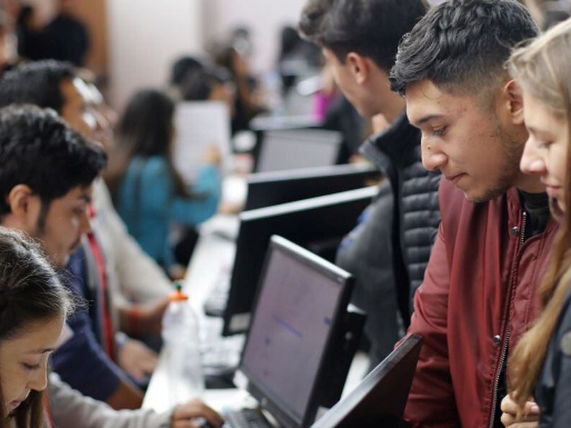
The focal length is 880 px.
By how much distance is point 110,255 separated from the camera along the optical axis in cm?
282

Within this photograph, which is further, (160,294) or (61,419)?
(160,294)

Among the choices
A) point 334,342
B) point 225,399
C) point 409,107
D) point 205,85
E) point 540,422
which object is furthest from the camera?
point 205,85

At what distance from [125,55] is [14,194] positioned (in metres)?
7.32

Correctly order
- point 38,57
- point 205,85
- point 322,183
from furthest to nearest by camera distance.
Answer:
1. point 38,57
2. point 205,85
3. point 322,183

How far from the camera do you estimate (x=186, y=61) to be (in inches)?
204

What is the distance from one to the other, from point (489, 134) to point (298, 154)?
103 inches

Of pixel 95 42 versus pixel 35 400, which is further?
pixel 95 42

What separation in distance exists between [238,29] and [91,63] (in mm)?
1643

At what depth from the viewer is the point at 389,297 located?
208 cm

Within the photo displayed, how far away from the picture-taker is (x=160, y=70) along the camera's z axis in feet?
29.3

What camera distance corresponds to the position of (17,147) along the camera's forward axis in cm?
190

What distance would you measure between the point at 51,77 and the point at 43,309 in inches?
56.1

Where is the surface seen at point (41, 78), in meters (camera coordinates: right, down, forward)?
(-0.72, -0.40, 2.60)

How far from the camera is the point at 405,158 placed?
1.89 meters

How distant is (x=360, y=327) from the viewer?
5.80ft

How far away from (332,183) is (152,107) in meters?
1.08

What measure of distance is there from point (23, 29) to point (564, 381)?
7.69 meters

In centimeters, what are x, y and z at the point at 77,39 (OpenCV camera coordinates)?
(-191, -160, 806)

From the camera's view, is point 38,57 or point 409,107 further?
point 38,57

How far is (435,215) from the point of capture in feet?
5.81

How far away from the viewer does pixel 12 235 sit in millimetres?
1403

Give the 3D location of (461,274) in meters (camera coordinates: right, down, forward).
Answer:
(0.28, 0.10, 1.42)
